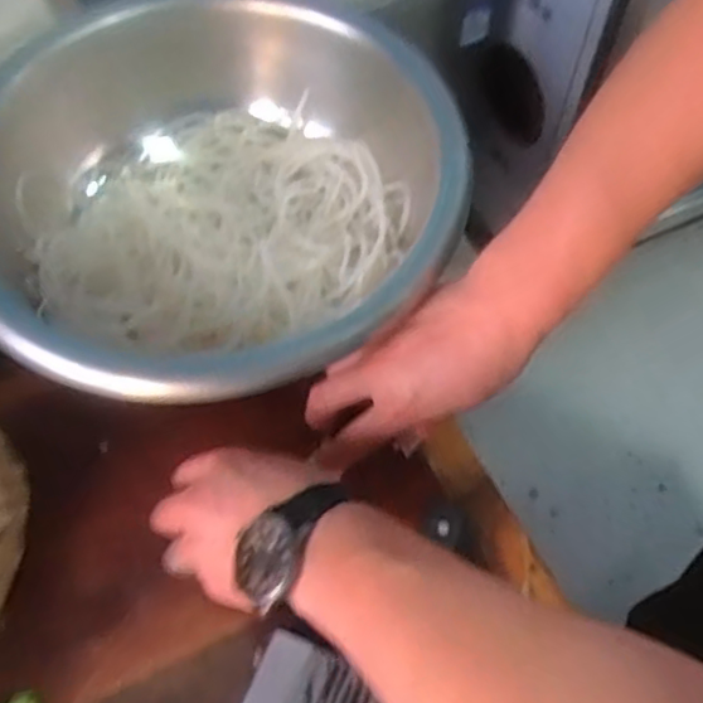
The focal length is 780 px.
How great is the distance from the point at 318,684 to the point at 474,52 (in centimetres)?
101.9

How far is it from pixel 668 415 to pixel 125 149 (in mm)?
1268

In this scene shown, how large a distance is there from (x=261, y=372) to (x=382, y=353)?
0.076 m

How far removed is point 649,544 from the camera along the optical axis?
1375 mm

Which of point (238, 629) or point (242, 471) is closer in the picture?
point (242, 471)

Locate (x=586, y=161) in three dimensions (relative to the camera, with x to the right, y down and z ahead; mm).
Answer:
(126, -102, 416)

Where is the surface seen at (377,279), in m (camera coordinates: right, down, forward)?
(0.019, -0.052, 0.563)

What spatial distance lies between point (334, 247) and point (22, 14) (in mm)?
308

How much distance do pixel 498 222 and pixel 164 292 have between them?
872 mm

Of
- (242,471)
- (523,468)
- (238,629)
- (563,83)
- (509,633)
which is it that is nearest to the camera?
(509,633)

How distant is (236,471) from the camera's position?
1.433 ft

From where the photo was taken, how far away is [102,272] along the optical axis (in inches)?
21.47

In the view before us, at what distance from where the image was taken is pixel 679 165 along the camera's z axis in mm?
409

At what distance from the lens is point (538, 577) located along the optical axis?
50.4 centimetres

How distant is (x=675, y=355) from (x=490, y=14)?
0.832 metres

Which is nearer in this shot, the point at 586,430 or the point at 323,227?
the point at 323,227

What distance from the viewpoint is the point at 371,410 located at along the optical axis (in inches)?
19.17

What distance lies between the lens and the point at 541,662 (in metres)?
0.285

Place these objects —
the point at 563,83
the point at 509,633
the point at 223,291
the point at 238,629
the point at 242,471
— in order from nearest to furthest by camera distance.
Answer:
the point at 509,633
the point at 242,471
the point at 238,629
the point at 223,291
the point at 563,83

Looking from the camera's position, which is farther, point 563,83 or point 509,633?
point 563,83

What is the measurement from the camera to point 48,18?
2.065ft

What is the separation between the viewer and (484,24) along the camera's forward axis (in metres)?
1.176

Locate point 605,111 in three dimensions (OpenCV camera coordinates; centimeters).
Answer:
(13.5, -12.8, 41.1)
